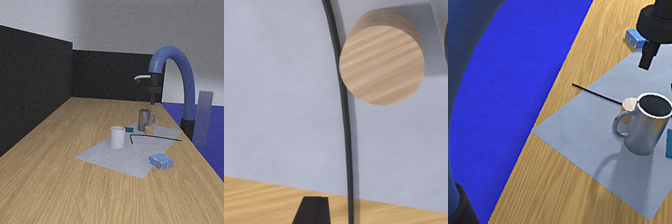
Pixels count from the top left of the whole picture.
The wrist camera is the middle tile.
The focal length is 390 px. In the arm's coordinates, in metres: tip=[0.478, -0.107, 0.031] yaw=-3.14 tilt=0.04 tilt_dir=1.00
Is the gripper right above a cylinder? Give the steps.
Cylinder: at (382, 58)
Where the gripper would land: (398, 71)
Gap right in the picture ≈ -0.009 m
Gap up in the picture ≈ 0.008 m
Picture right, in the arm's axes = (cos(yaw), sin(yaw)) = (cos(-3.14), sin(-3.14)) = (-1.000, -0.002)
Picture up, in the arm's axes = (-sin(yaw), cos(yaw)) = (0.002, -1.000)
Move = gap right · picture right + gap up · picture up = -0.009 · (-1.000, -0.002) + 0.008 · (0.002, -1.000) = (0.009, -0.008) m
New position = tip + move = (0.478, -0.107) + (0.009, -0.008) = (0.487, -0.115) m
Length of the move = √(0.009² + (-0.008)²) = 0.012 m
Lined up (within 0.02 m)? 0.012 < 0.02, so yes
